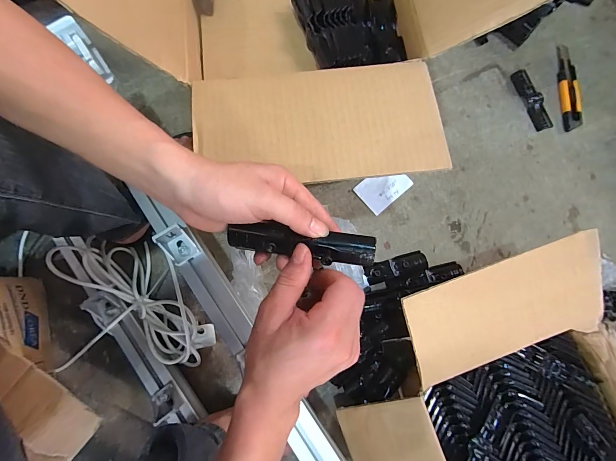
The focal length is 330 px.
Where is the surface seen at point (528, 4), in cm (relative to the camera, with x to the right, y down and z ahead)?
(22.3, -22.9, 33.3)

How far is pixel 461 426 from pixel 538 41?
2.509ft

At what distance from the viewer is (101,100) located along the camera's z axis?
23.9 centimetres

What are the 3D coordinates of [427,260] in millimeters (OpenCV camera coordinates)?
(215, 55, 592)

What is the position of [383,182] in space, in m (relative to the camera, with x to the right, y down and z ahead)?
(0.144, -0.092, 0.628)

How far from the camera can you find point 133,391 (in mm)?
554

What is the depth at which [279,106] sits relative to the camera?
353 millimetres

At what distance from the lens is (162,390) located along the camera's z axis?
0.50 metres

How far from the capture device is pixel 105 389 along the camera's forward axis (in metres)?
0.55

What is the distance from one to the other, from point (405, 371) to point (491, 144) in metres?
0.47

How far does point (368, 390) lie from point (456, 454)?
0.468 feet

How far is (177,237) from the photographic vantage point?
44.4cm

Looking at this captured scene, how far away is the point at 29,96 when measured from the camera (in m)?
0.23

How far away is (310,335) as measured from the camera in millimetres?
239

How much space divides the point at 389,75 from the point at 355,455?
508 mm

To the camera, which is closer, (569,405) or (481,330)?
(481,330)

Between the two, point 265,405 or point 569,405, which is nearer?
point 265,405

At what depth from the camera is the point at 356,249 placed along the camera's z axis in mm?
283

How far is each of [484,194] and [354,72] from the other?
39.6 cm

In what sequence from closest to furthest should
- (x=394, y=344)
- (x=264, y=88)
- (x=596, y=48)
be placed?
1. (x=264, y=88)
2. (x=394, y=344)
3. (x=596, y=48)

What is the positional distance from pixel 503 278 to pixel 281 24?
1.469 feet

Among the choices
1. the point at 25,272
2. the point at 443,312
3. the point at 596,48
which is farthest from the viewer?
the point at 596,48

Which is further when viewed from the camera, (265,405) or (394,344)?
(394,344)
